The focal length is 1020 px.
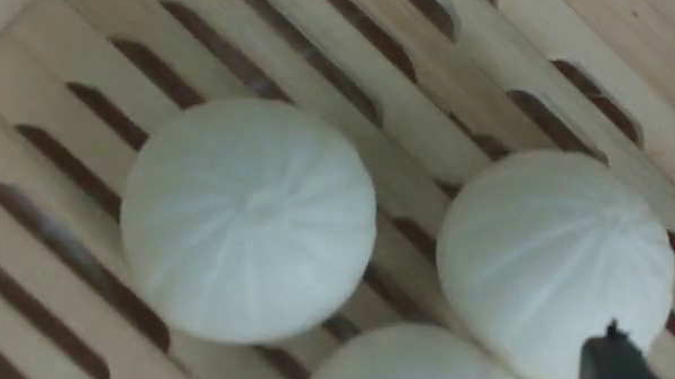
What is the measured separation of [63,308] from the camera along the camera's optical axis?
8.44 inches

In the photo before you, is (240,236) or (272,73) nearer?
(240,236)

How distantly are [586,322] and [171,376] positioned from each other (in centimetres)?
8.6

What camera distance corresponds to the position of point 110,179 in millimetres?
221

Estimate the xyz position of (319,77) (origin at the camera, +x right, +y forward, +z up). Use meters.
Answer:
(-0.004, 0.228, 0.025)

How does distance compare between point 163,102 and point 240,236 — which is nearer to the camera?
point 240,236

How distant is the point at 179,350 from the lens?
8.49 inches

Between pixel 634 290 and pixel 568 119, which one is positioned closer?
pixel 634 290

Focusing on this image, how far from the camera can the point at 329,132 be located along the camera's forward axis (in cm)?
21.1

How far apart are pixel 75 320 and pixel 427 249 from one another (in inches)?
3.04

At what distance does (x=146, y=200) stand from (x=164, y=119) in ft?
0.104

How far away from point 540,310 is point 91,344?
0.303 ft

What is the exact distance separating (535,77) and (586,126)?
17 mm

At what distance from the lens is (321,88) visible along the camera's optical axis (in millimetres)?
228

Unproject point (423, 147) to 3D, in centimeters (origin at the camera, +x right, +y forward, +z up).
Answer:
(1.9, 22.8, 0.9)

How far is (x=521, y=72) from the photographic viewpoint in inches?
9.46

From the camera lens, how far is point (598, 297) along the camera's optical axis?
0.201 meters

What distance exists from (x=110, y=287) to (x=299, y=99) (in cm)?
5.8

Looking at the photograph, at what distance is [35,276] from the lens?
215 millimetres

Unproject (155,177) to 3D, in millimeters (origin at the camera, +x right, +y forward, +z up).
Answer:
(-35, 199, 2)

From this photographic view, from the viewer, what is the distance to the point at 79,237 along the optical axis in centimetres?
21.8
